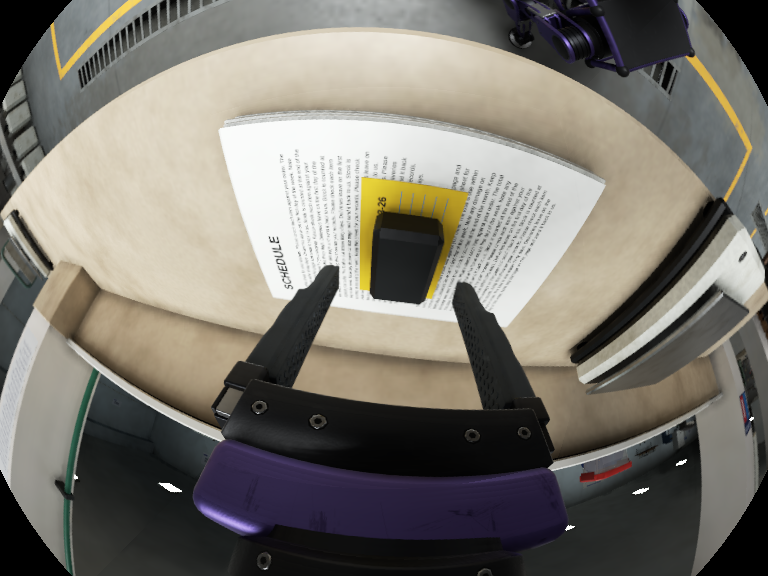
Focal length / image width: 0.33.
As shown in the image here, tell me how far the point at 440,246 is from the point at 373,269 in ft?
0.183

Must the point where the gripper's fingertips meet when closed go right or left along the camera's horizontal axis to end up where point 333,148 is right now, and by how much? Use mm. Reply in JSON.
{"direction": "left", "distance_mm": 43}

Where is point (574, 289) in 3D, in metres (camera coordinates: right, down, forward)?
(0.242, 0.002, 0.263)

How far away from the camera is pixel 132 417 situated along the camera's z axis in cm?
273.9

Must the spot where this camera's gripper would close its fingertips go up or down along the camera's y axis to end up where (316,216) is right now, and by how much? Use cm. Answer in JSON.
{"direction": "up", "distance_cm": 5.6}

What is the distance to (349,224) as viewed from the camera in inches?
7.98

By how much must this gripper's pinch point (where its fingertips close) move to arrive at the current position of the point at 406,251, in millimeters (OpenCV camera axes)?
(7, -23, 9)

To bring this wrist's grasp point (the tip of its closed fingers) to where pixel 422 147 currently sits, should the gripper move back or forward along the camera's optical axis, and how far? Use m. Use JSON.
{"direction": "back", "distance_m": 0.022}

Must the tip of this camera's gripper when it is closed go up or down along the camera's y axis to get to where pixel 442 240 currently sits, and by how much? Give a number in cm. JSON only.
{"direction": "up", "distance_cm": 3.1}

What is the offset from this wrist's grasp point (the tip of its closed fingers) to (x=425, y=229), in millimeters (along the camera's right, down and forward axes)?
(20, -38, 3)

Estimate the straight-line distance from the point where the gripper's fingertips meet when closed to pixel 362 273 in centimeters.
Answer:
8.3

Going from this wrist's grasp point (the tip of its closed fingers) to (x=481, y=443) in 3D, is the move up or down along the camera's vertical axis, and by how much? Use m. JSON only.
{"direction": "down", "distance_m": 0.039}

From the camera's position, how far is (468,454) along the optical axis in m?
0.048

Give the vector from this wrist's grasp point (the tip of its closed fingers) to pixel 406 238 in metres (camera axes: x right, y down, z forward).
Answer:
(0.006, -0.031, 0.001)

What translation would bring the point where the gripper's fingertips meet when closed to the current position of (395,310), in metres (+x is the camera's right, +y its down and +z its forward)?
(0.004, 0.028, 0.124)

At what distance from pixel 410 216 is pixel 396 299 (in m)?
0.075

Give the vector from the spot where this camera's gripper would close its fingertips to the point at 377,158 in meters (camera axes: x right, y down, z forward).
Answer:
(-0.013, -0.084, -0.012)

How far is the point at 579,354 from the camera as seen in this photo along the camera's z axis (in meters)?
0.351

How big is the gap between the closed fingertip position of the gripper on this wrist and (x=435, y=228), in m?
0.048

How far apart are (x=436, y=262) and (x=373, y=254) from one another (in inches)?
1.85
